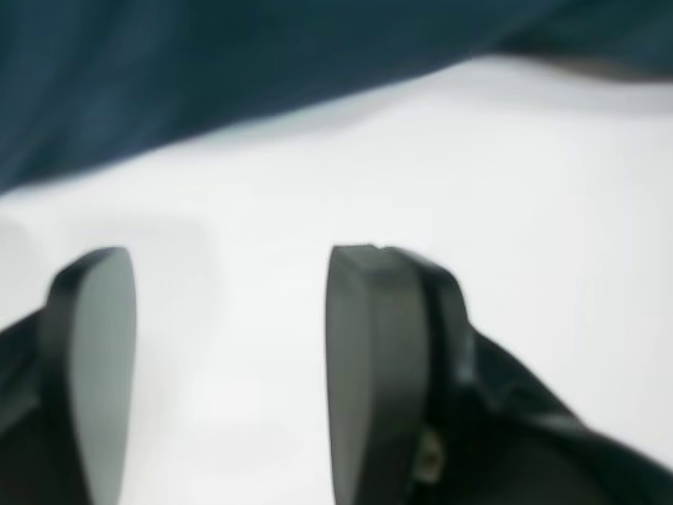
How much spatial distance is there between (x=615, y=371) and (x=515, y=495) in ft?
0.374

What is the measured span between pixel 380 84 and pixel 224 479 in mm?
106

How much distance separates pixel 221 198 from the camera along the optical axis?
0.159m

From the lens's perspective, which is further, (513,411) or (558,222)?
(558,222)

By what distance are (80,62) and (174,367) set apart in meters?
0.074

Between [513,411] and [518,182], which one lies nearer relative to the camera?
[513,411]

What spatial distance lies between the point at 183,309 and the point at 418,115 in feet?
0.235

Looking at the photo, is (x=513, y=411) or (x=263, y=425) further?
(x=263, y=425)

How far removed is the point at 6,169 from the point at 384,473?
0.373 feet

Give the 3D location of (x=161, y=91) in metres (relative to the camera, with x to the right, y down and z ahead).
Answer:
(-0.040, -0.036, 0.153)

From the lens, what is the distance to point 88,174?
0.154 meters

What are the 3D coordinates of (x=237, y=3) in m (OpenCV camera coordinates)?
(-0.022, -0.054, 0.152)

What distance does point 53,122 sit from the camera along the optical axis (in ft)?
0.486

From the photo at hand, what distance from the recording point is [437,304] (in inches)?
3.47

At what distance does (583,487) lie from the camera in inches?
2.74

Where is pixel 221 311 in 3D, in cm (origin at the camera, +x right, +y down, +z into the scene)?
(-2.9, 1.5, 16.3)

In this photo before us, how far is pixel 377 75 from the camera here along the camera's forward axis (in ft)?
0.523

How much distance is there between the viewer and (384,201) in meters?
0.164

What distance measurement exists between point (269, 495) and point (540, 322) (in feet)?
0.272

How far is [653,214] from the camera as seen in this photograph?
17.5 centimetres

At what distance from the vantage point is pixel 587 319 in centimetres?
17.7
